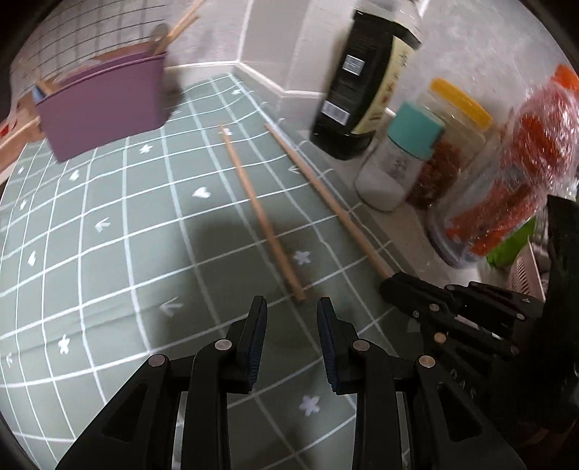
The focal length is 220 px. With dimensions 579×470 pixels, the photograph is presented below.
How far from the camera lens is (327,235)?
0.600ft

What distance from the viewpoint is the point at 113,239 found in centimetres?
13.7

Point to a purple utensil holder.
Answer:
(105, 109)

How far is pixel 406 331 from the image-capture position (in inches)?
5.92

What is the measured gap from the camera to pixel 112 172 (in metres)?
0.17

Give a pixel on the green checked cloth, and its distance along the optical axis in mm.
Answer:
(109, 289), 116 mm

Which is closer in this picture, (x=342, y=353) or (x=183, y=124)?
(x=342, y=353)

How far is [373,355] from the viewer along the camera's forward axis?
69 mm

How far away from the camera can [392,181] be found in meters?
0.20

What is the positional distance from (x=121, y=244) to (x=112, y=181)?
0.277 feet

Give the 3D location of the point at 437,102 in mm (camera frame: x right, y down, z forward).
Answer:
(160, -155, 166)

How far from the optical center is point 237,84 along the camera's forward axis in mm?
287

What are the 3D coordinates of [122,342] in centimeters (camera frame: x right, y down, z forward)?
(-10.8, 6.2, 10.1)

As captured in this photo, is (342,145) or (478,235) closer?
(478,235)

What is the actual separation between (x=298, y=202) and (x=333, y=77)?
0.16m

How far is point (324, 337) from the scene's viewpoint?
92mm

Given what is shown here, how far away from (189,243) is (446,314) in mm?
178

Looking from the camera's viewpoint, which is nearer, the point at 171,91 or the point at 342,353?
the point at 342,353

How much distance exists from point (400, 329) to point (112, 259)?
8.99 inches
